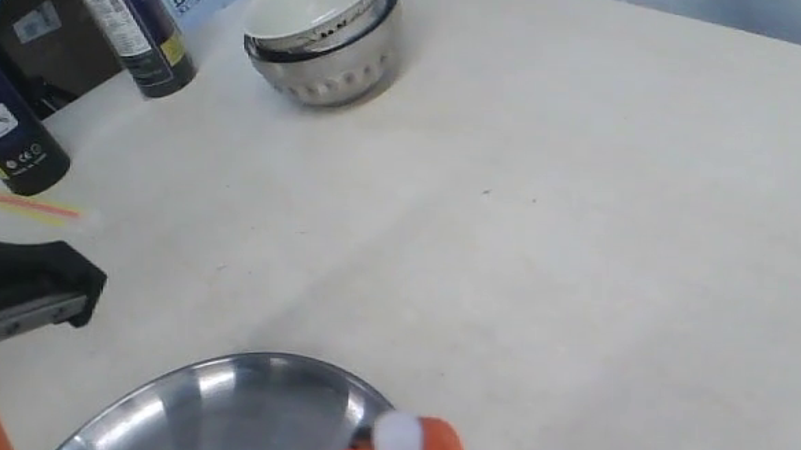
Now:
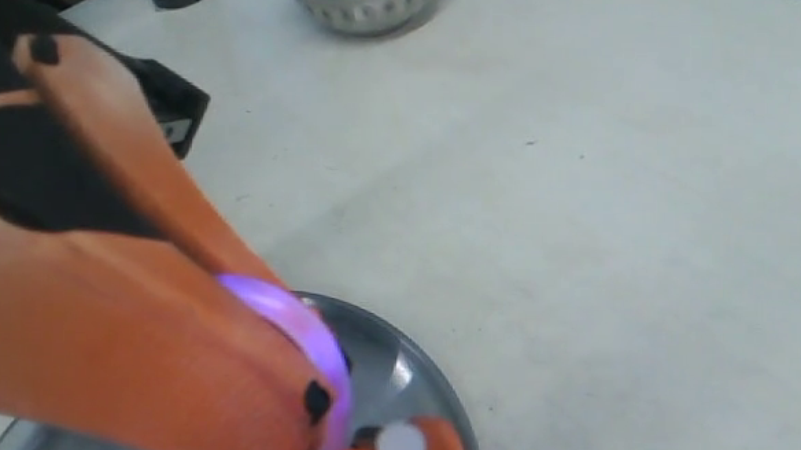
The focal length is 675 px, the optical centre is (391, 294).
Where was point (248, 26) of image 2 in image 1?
[227, 107]
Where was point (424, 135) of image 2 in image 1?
[391, 193]
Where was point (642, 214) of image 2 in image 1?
[596, 251]
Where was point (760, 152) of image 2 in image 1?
[705, 182]
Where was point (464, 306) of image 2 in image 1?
[432, 355]
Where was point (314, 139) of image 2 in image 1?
[289, 207]
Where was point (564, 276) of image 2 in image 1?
[525, 317]
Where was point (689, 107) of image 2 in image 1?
[636, 144]
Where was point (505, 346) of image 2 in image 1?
[472, 391]
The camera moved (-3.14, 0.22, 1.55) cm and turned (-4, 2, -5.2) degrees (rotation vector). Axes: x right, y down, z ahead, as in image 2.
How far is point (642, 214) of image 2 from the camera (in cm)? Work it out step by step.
Match in image 1: (596, 251)
Lens distortion: small
Corrected for the turn = (596, 251) rotated by (4, -2, 5.2) degrees = (577, 222)
Disparity in x = 577 - 642 = -65 px
Pixels from centre = 577 - 391 = 186 px
Depth = (focal length × move right - pixels from centre × move ahead) / disparity = (675 × (-3.14) - 186 × 1.55) / (-65) = (-2119.5 - 288.3) / (-65) = -2407.8 / (-65) = 37.0 cm
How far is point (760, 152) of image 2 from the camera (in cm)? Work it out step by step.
Match in image 1: (705, 182)
Lens distortion: small
Corrected for the turn = (705, 182) rotated by (4, -2, 5.2) degrees = (691, 163)
Disparity in x = 691 - 760 = -69 px
Pixels from centre = 691 - 391 = 300 px
Depth = (focal length × move right - pixels from centre × move ahead) / disparity = (675 × (-3.14) - 300 × 1.55) / (-69) = (-2119.5 - 465) / (-69) = -2584.5 / (-69) = 37.5 cm
